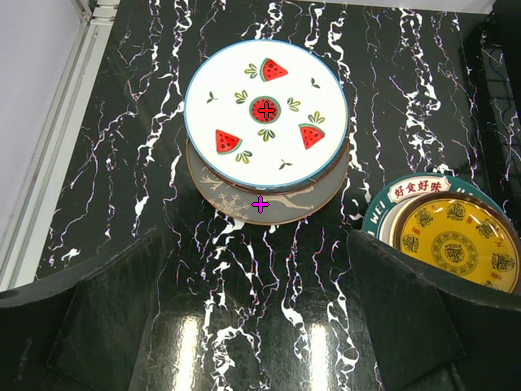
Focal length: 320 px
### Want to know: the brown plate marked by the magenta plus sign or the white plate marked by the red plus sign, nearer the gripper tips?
The brown plate

